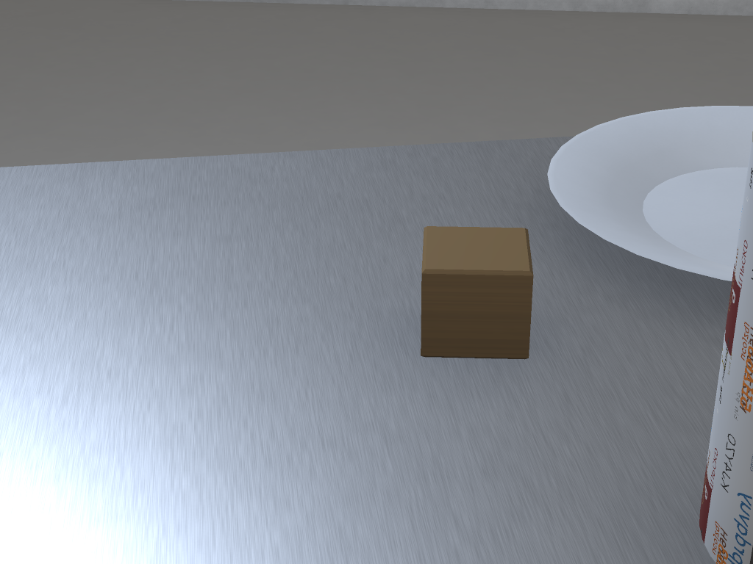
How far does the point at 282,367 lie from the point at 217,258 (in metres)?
0.09

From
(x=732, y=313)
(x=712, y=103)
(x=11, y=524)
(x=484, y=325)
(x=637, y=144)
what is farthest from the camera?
(x=712, y=103)

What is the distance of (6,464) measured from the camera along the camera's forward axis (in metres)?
0.40

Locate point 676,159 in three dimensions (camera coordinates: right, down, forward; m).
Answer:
(0.142, -0.058, 0.603)

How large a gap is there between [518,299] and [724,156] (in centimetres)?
21.0

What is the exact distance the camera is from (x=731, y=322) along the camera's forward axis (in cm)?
32.9

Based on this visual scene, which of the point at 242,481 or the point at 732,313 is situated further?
the point at 242,481

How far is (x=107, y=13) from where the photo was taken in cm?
386.2

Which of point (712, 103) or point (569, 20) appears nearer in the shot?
point (712, 103)

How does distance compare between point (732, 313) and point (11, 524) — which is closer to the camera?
point (732, 313)

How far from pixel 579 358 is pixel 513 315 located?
31 millimetres

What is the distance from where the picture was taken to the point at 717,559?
349mm

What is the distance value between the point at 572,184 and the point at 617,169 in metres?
0.04

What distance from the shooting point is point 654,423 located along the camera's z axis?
42.1 cm

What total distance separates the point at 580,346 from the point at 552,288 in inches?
1.81

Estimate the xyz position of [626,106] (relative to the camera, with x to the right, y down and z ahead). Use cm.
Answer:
(60.9, -43.0, 311.1)

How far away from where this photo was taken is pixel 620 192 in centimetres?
56.8

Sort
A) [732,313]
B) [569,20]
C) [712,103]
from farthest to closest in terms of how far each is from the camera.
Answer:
[569,20] > [712,103] > [732,313]

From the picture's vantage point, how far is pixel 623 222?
0.54 m

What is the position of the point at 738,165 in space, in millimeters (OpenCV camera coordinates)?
(171, -55, 604)

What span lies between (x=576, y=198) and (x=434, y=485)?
19.1 centimetres

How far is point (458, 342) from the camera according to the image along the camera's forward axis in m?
0.45

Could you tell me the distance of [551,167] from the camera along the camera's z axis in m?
0.56
